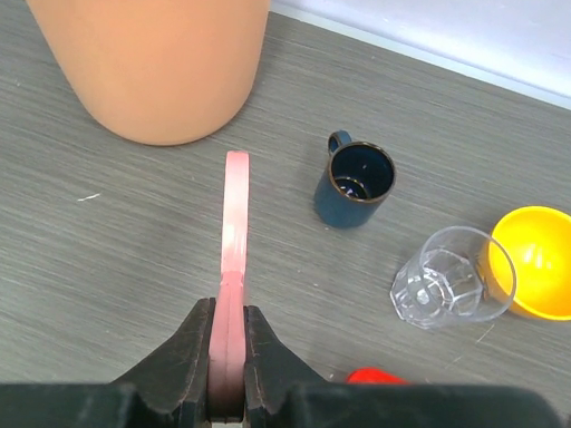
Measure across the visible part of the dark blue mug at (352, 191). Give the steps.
Actual span ≈ 8.5 cm
Edges: (344, 227), (365, 143)
Span in pixels = sqrt((365 - 344)^2 + (227 - 143)^2) = 87 px
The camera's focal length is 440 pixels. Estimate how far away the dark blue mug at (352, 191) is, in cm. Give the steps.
Depth = focal length * actual span / span in pixels = 440 * 8.5 / 87 = 43.0 cm
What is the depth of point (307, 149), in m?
0.49
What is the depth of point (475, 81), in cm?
53.4
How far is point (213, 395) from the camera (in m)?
0.10
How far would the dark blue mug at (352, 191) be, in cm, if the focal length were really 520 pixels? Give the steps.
Depth = focal length * actual span / span in pixels = 520 * 8.5 / 87 = 50.8 cm
